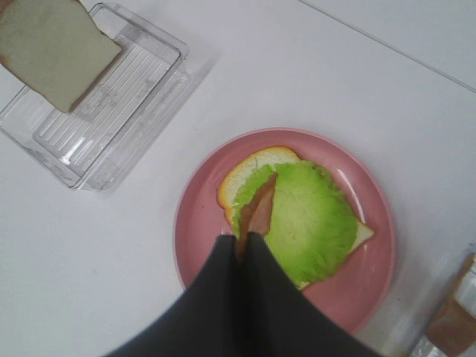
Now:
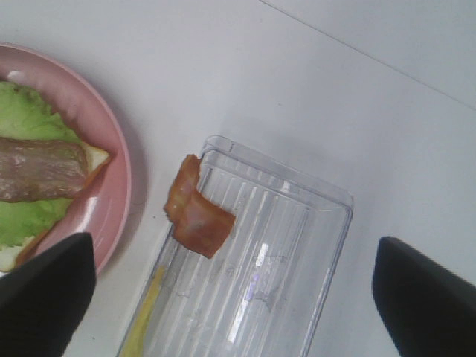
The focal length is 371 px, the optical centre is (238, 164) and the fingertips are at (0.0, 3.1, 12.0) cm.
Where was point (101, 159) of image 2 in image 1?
[367, 234]
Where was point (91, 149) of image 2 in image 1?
[361, 224]
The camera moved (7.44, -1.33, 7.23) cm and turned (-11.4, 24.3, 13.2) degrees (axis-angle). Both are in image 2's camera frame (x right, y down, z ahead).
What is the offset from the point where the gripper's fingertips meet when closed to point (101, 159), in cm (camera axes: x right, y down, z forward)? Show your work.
Match in image 1: (367, 234)
Lens distortion: small
Corrected for the turn = (367, 234) rotated by (11.4, -24.3, -13.2) degrees = (208, 146)
Shift in x = 208 - 101 = 107 px
Pixels from centre = 208 - 238 = -30 px
Depth = (focal length · move right - pixels from centre · move ahead) / shift = (371 · 7.44 - (-30) · 7.23) / 107 = (2760.24 - (-216.9)) / 107 = 2977.14 / 107 = 27.8 cm
Right of the camera = (x - centre x) · depth / focal length = (101 - 238) · 27.8 / 371 = -10.3 cm
Down from the camera = (y - centre y) · depth / focal length = (159 - 164) · 27.8 / 371 = -0.4 cm
Offset = (right, down, depth) - fingertips = (-10.3, -0.4, 27.8) - (0.0, 3.1, 12.0) = (-10.3, -3.5, 15.8) cm
Would the fingertips close on that exact spot? no
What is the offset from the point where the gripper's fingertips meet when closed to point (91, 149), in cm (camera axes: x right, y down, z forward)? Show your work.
Match in image 1: (361, 224)
Lens distortion: small
Corrected for the turn = (361, 224) rotated by (11.4, -24.3, -13.2) degrees = (201, 138)
Shift in x = 201 - 91 = 110 px
Pixels from centre = 201 - 238 = -37 px
Depth = (focal length · move right - pixels from centre · move ahead) / shift = (371 · 7.44 - (-37) · 7.23) / 110 = (2760.24 - (-267.51)) / 110 = 3027.75 / 110 = 27.5 cm
Right of the camera = (x - centre x) · depth / focal length = (91 - 238) · 27.5 / 371 = -10.9 cm
Down from the camera = (y - centre y) · depth / focal length = (149 - 164) · 27.5 / 371 = -1.1 cm
Offset = (right, down, depth) - fingertips = (-10.9, -1.1, 27.5) - (0.0, 3.1, 12.0) = (-10.9, -4.2, 15.5) cm
Would the fingertips close on that exact spot? no
